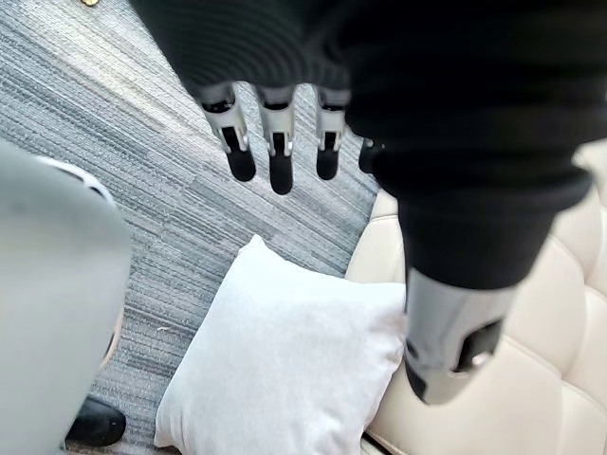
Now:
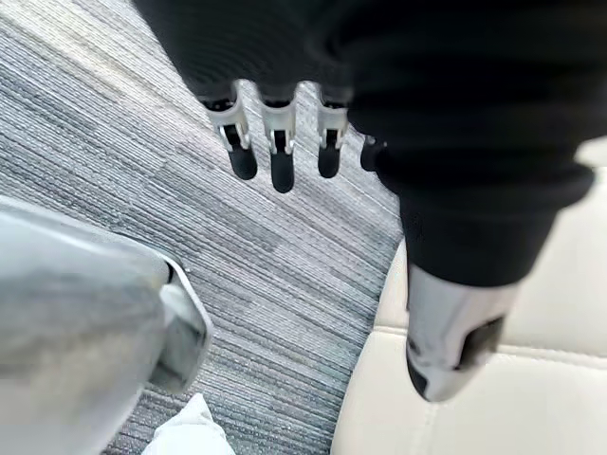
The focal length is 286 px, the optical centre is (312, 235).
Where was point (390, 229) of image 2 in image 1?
[357, 222]
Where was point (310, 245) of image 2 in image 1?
[297, 234]
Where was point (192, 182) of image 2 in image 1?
[214, 191]
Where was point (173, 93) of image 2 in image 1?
[198, 123]
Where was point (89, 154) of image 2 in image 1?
[145, 172]
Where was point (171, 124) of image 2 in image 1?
[198, 148]
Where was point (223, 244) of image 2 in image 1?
[236, 234]
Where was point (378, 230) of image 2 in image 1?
[349, 223]
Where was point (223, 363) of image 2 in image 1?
hidden
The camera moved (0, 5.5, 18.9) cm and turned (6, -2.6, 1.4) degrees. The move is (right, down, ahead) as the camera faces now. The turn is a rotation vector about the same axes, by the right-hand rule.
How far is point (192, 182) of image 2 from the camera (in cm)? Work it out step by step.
Same point in image 1: (214, 191)
Lens distortion: small
Without the rotation = (214, 191) rotated by (-6, 2.6, -1.4) degrees = (229, 224)
Parallax in y = 224 - 182 = 42 px
Pixels from centre = 224 - 235 = -11 px
Depth = (focal length · move down - pixels from centre · move ahead) / parallax = (286 · 5.5 - (-11) · 18.9) / 42 = (1573 - (-207.9)) / 42 = 1780.9 / 42 = 42.4 cm
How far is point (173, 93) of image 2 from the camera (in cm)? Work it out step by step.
Same point in image 1: (198, 123)
Lens distortion: small
Without the rotation = (198, 123) rotated by (-6, 2.6, -1.4) degrees = (214, 160)
Parallax in y = 160 - 93 = 67 px
Pixels from centre = 160 - 235 = -75 px
Depth = (focal length · move down - pixels from centre · move ahead) / parallax = (286 · 5.5 - (-75) · 18.9) / 67 = (1573 - (-1417.5)) / 67 = 2990.5 / 67 = 44.6 cm
